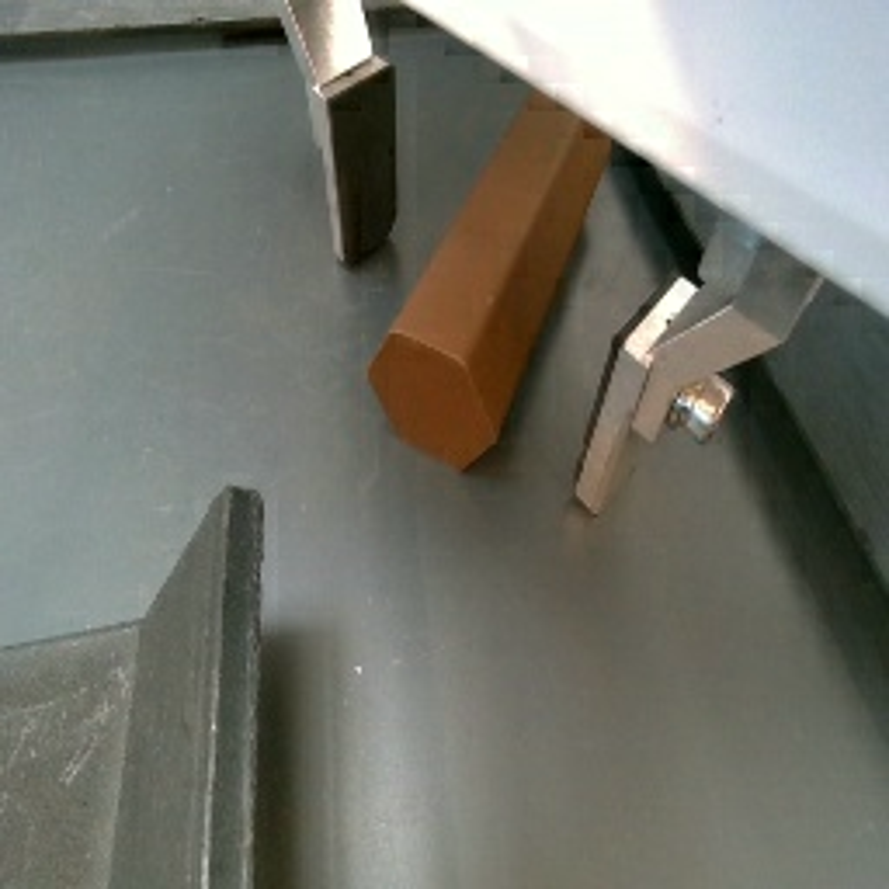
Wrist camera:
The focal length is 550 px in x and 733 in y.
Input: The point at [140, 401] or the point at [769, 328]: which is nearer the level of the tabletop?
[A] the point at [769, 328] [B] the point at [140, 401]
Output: B
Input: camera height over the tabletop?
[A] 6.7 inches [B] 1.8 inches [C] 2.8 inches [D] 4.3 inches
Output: D
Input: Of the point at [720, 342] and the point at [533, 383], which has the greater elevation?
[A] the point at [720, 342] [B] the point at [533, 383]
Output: A
